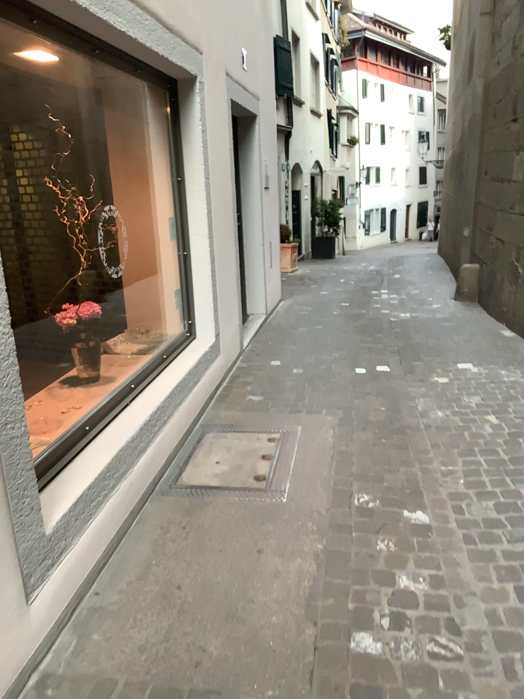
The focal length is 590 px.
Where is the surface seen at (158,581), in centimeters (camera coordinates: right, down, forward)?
(-39, 88, 220)

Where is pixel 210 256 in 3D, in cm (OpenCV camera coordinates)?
(-36, -62, 402)

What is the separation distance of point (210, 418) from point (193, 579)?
5.30 ft

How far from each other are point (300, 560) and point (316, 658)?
490mm

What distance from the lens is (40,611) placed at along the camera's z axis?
6.03ft

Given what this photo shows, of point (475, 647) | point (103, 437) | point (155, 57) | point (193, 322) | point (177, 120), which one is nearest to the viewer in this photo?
point (475, 647)

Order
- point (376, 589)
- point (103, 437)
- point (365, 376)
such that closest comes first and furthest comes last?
1. point (376, 589)
2. point (103, 437)
3. point (365, 376)

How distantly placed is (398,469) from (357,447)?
0.32m

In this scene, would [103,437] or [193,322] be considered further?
[193,322]

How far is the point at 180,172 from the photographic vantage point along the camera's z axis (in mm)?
3812

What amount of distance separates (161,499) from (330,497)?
0.80 metres

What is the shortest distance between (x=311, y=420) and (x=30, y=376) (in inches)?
96.0

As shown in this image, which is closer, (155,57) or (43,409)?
(155,57)

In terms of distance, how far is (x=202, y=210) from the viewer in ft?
12.8

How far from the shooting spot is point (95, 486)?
89.0 inches

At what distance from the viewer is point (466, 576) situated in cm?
219

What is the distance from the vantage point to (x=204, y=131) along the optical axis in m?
3.82

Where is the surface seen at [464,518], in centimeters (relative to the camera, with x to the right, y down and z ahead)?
(88, 75, 256)

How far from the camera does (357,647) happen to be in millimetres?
1873

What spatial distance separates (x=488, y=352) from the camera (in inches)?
193

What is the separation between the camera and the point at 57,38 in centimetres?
236

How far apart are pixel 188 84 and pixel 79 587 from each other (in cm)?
293

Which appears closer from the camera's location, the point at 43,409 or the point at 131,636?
the point at 131,636
